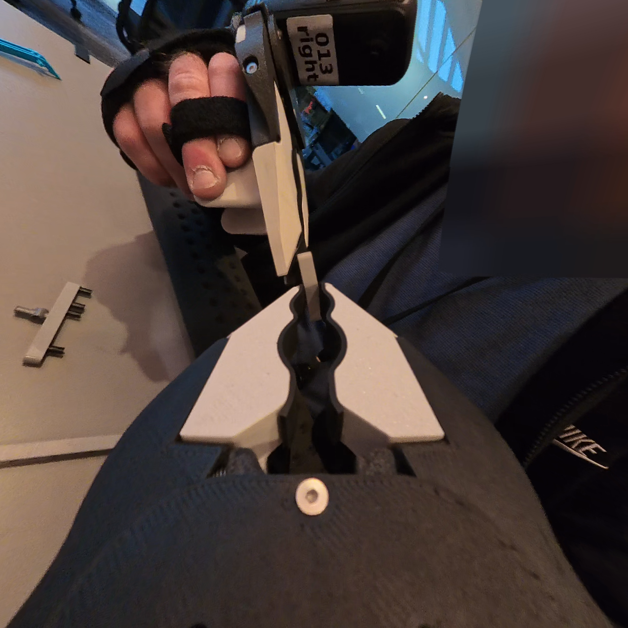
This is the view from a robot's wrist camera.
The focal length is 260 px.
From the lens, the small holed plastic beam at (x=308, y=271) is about 141 millimetres away.
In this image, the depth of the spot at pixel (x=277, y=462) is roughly 221 millimetres.
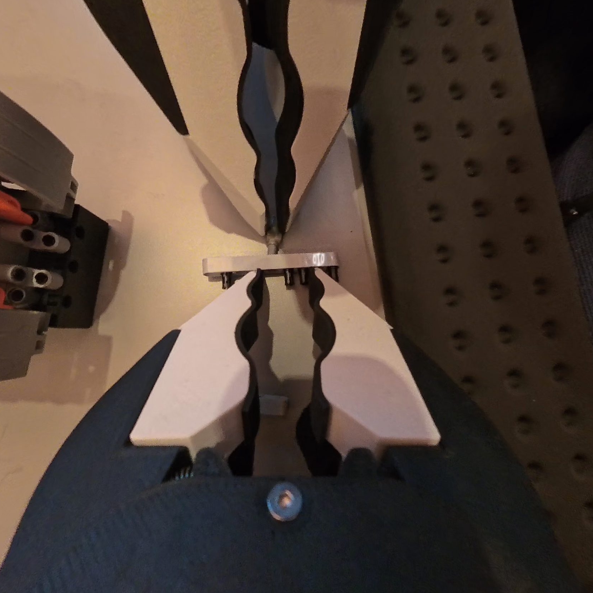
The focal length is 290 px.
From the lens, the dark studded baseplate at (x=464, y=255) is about 147 millimetres away.
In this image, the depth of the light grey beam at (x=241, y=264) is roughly 149 millimetres.
